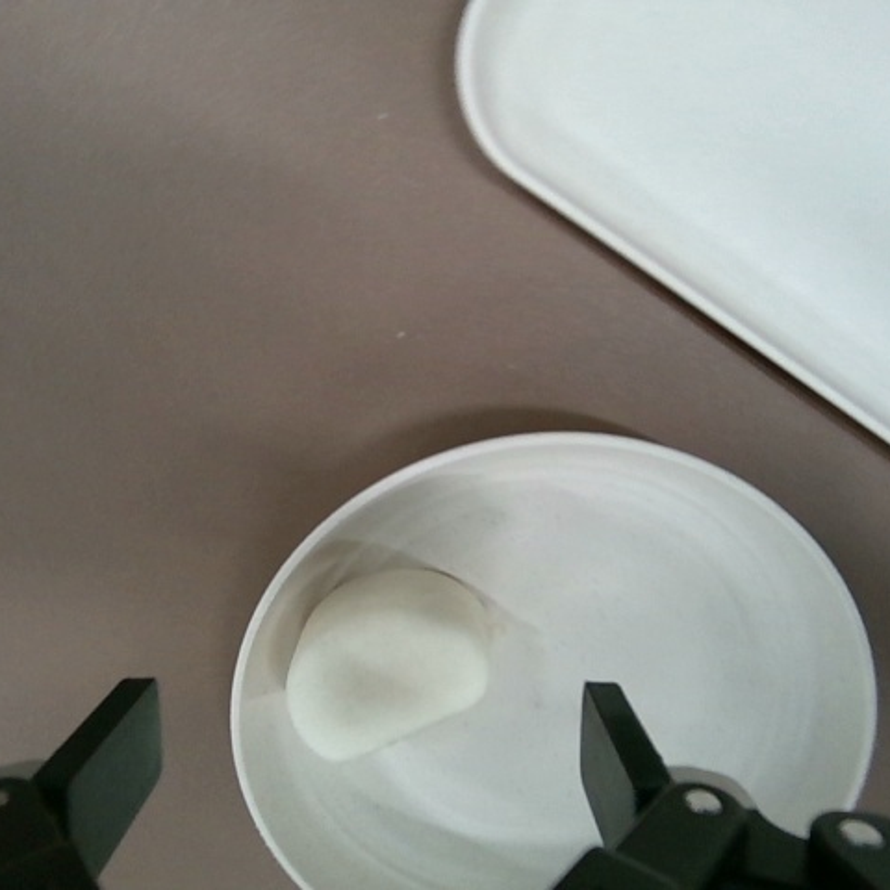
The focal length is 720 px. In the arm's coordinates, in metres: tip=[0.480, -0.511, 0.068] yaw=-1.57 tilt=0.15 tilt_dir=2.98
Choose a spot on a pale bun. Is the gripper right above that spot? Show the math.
Pale bun: pixel (386, 659)
Spot straight below the gripper: (383, 629)
Offset right in the image ≈ 0.001 m
Offset up in the image ≈ -0.008 m
Image right, in the arm's axes = (cos(yaw), sin(yaw)) = (cos(-1.57), sin(-1.57)) = (0.001, -1.000)
Image up, in the arm's axes = (-sin(yaw), cos(yaw)) = (1.000, 0.001)
Move = offset right × image right + offset up × image up = 0.001 × (0.001, -1.000) + (-0.008) × (1.000, 0.001) = (-0.008, -0.001) m
New position = tip + move = (0.480, -0.511) + (-0.008, -0.001) = (0.472, -0.512) m
Length of the move = √((-0.008)² + (-0.001)²) = 0.008 m
Lined up (within 0.02 m)? 0.008 < 0.02, so yes
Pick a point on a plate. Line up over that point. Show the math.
Plate: pixel (707, 633)
Spot straight below the gripper: (383, 629)
Offset right in the image ≈ 0.103 m
Offset up in the image ≈ -0.014 m
Image right, in the arm's axes = (cos(yaw), sin(yaw)) = (cos(-1.57), sin(-1.57)) = (0.001, -1.000)
Image up, in the arm's axes = (-sin(yaw), cos(yaw)) = (1.000, 0.001)
Move = offset right × image right + offset up × image up = 0.103 × (0.001, -1.000) + (-0.014) × (1.000, 0.001) = (-0.014, -0.103) m
New position = tip + move = (0.480, -0.511) + (-0.014, -0.103) = (0.466, -0.614) m
Length of the move = √((-0.014)² + (-0.103)²) = 0.104 m
Lined up before moving (within 0.02 m)? 0.104 ≥ 0.02, so no
